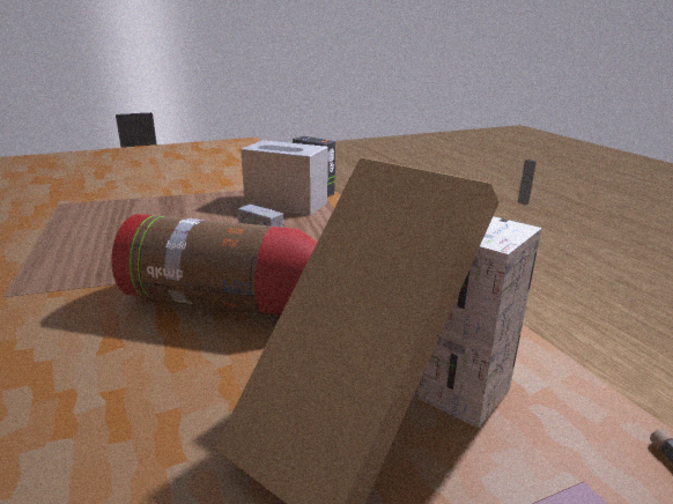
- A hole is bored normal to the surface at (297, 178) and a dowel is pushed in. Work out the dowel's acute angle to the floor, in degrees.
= 0
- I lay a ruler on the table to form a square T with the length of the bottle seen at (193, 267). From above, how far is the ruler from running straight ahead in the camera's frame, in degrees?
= 12
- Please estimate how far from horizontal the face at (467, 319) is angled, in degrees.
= 90
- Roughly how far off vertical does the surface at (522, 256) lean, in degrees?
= 0
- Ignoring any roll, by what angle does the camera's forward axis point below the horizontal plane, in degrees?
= 24
